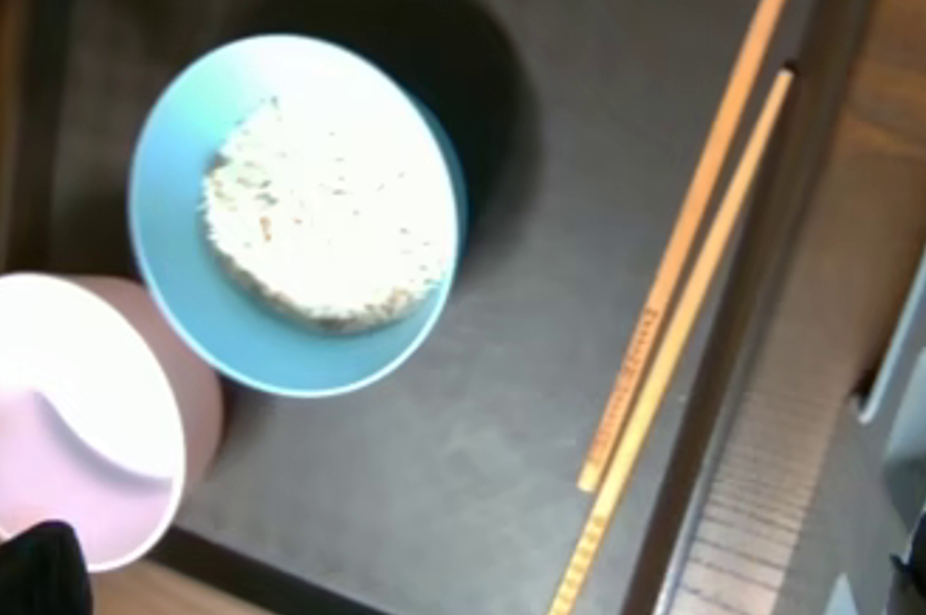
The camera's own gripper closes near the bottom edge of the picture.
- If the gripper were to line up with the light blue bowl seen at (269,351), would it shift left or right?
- Left
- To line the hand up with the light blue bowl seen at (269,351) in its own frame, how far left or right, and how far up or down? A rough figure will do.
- Left 0.08 metres, down 0.10 metres
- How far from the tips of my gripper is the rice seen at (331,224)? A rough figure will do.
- 0.25 metres
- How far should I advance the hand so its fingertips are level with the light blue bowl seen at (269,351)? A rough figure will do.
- 0.22 metres
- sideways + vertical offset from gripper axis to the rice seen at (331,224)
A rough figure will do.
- Left 0.05 metres, down 0.05 metres
